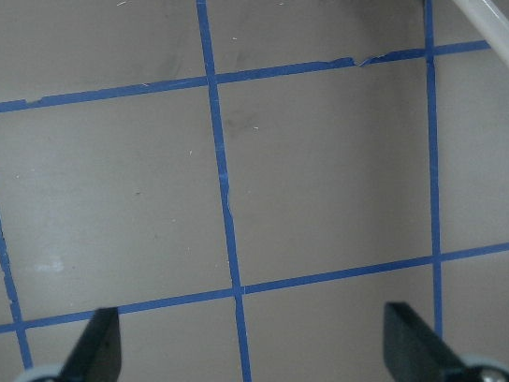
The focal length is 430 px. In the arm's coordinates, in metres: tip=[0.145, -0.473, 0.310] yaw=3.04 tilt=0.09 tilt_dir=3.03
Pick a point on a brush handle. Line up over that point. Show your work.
Brush handle: pixel (481, 11)
Going straight down, the gripper lands at: (203, 182)
Error right in the picture ≈ 0.257 m
Error up in the picture ≈ 0.162 m
Picture right, in the arm's axes = (cos(yaw), sin(yaw)) = (cos(3.04), sin(3.04)) = (-0.995, 0.101)
Picture up, in the arm's axes = (-sin(yaw), cos(yaw)) = (-0.101, -0.995)
Move = error right * picture right + error up * picture up = 0.257 * (-0.995, 0.101) + 0.162 * (-0.101, -0.995) = (-0.272, -0.135) m
Target = tip + move = (0.145, -0.473) + (-0.272, -0.135) = (-0.127, -0.608) m
Distance to move = sqrt((-0.272)^2 + (-0.135)^2) = 0.304 m
Lined up to begin with (within 0.02 m)? 0.304 >= 0.02, so no
